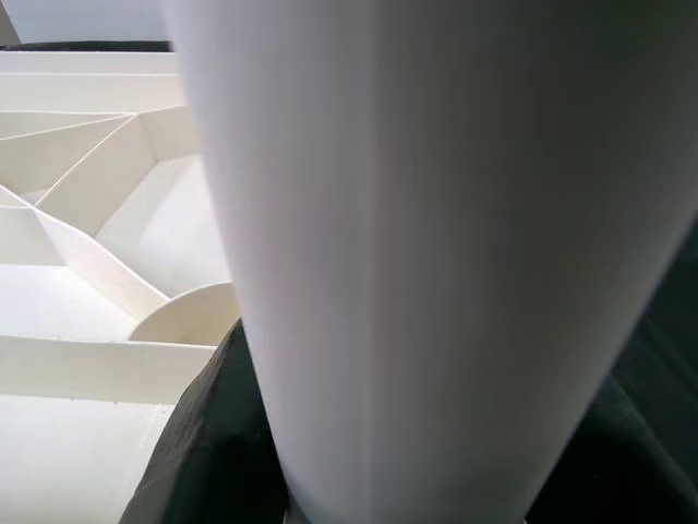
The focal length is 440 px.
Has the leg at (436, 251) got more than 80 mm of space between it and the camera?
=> No
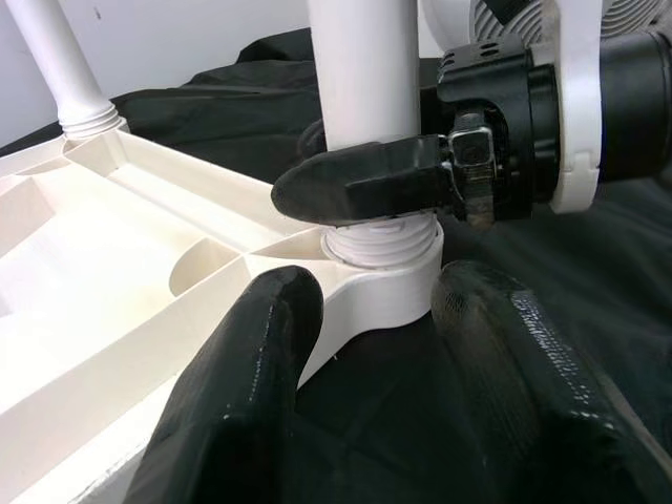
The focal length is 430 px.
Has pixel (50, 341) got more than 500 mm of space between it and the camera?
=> No
